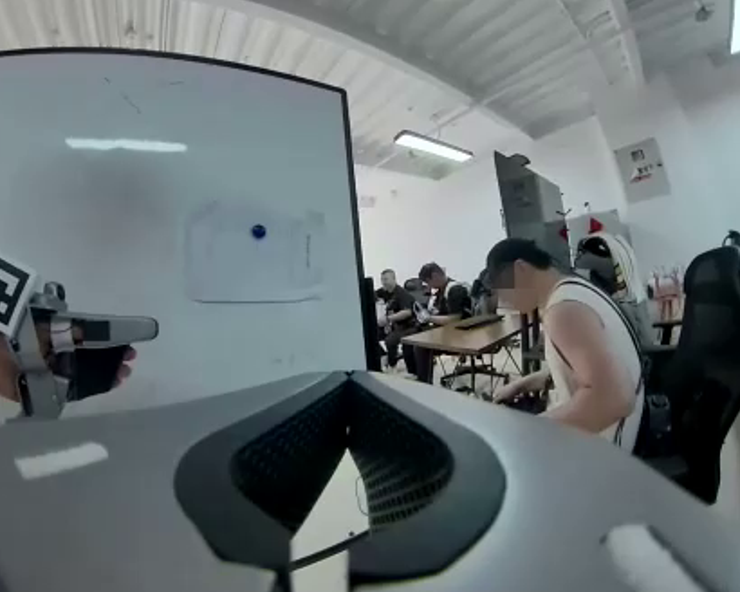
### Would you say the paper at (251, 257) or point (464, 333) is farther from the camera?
point (464, 333)

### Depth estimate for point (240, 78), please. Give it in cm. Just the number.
50.7

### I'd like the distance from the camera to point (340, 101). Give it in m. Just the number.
0.668

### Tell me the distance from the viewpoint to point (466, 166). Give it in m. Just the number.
3.435

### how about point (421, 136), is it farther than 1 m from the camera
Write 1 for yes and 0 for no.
1

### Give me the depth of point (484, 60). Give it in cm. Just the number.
167.5

